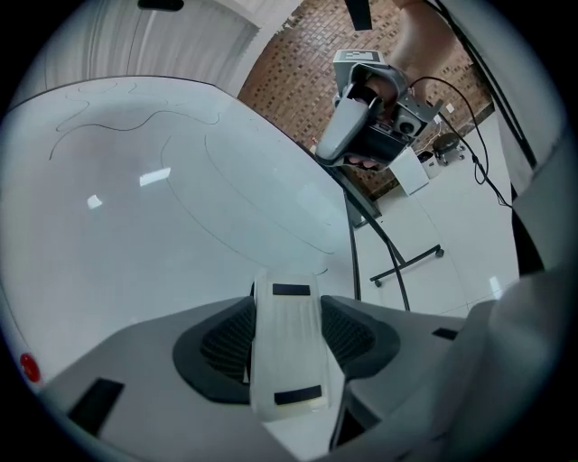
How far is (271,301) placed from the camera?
0.303 ft

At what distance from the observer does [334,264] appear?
8.84 inches

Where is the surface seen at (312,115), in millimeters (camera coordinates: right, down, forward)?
(305, -1434, 1414)

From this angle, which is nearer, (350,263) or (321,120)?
(350,263)

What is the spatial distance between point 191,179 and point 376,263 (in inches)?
58.45

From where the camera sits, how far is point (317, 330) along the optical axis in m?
0.08

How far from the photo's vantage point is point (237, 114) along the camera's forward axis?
1.186 ft

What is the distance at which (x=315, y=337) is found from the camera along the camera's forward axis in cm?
8.1

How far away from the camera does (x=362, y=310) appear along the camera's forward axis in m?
0.06

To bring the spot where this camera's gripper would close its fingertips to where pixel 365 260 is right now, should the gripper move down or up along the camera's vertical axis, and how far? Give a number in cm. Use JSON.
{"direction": "down", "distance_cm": 28.9}

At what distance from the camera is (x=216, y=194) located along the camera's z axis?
150mm

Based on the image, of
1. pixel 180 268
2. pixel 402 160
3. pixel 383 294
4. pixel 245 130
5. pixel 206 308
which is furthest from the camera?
pixel 402 160

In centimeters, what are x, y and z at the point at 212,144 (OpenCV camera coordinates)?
(-13.1, -14.5, 19.6)

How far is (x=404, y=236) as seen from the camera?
107.1 cm

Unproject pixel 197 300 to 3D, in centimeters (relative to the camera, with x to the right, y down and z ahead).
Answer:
(-7.0, 5.6, 8.6)

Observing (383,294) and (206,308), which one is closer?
(206,308)

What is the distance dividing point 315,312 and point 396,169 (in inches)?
67.01

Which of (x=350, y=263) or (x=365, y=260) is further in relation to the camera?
(x=365, y=260)

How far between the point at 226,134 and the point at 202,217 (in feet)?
0.74

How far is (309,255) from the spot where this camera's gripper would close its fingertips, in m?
0.09

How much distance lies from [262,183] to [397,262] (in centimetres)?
117.3

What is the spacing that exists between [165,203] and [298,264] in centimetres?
16.5

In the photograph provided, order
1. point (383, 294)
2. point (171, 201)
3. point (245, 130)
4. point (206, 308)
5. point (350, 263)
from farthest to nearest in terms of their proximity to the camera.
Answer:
point (383, 294), point (245, 130), point (350, 263), point (171, 201), point (206, 308)

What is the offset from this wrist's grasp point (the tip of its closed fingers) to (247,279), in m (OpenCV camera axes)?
(-0.048, -0.005, 0.012)

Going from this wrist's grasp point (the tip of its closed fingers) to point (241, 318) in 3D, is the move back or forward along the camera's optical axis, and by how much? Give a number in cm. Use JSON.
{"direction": "back", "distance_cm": 3.8}

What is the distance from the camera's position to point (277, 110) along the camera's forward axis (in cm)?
149.0

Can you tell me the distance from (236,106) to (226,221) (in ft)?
1.80
